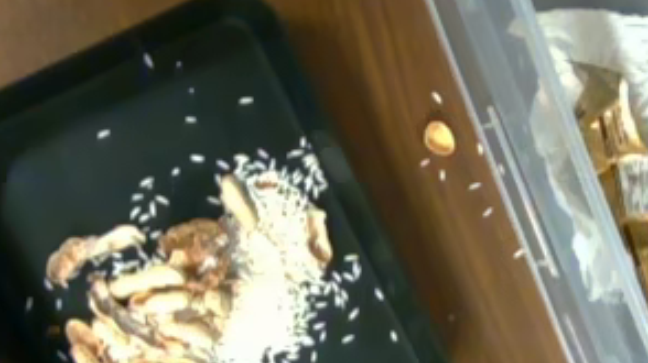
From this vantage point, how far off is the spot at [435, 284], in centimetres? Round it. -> 40 cm.
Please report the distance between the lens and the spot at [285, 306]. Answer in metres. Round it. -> 0.38 m.
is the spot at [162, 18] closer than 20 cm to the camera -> No.
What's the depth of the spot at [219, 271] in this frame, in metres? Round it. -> 0.36 m.
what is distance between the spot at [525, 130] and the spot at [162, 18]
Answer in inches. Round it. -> 8 in.
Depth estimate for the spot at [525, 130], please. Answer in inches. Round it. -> 15 in.
